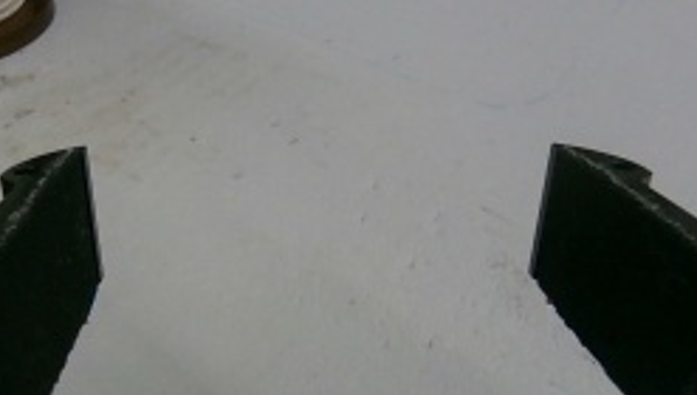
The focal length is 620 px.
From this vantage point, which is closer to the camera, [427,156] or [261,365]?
[261,365]

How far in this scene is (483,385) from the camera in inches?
7.57

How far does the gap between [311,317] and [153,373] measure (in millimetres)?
54

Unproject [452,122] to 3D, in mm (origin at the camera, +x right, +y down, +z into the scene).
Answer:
(46, -34, 288)

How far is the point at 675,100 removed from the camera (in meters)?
0.315

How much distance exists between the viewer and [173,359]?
0.187m

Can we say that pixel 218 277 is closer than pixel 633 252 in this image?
No

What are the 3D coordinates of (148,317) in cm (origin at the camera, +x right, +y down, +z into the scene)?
(-6.7, 4.0, 19.6)

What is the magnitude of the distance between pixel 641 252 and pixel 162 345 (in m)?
0.146

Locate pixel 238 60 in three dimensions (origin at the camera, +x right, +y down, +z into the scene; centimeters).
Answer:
(-5.7, -7.0, 31.4)

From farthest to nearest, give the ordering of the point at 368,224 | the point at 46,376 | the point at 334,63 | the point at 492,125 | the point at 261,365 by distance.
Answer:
the point at 334,63 > the point at 492,125 > the point at 368,224 > the point at 261,365 > the point at 46,376

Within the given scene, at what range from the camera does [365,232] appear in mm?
234

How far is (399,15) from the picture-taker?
0.358 meters

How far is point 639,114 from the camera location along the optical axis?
303mm

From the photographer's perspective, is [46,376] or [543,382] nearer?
[46,376]

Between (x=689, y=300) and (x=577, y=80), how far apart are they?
10.16 inches

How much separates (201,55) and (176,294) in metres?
0.156

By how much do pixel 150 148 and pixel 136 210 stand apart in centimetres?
3.8

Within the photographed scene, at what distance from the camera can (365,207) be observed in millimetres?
244

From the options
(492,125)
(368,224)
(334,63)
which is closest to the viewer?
(368,224)

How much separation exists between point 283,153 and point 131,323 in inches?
3.99

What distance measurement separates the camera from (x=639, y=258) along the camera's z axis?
9.1 cm

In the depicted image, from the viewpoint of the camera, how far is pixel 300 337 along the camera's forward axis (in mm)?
197
